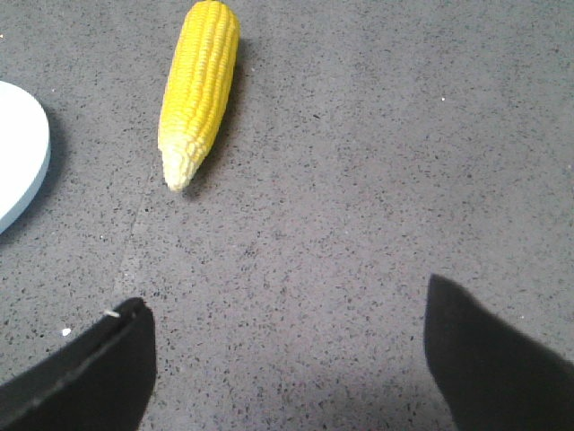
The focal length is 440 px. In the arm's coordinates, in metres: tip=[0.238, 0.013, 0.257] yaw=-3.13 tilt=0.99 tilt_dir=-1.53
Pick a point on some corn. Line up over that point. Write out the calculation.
Corn: pixel (200, 78)
Where the gripper would land: (311, 429)
Offset right in the image ~ -0.070 m
Offset up in the image ~ 0.227 m
Image right, in the arm's axes = (cos(yaw), sin(yaw)) = (cos(-3.13), sin(-3.13)) = (-1.000, -0.012)
Image up, in the arm's axes = (-sin(yaw), cos(yaw)) = (0.012, -1.000)
Move = offset right * image right + offset up * image up = -0.070 * (-1.000, -0.012) + 0.227 * (0.012, -1.000) = (0.073, -0.226) m
New position = tip + move = (0.238, 0.013) + (0.073, -0.226) = (0.311, -0.213) m
Distance to move = sqrt(0.073**2 + (-0.226)**2) = 0.237 m
Already lined up (within 0.02 m)? 0.237 >= 0.02, so no
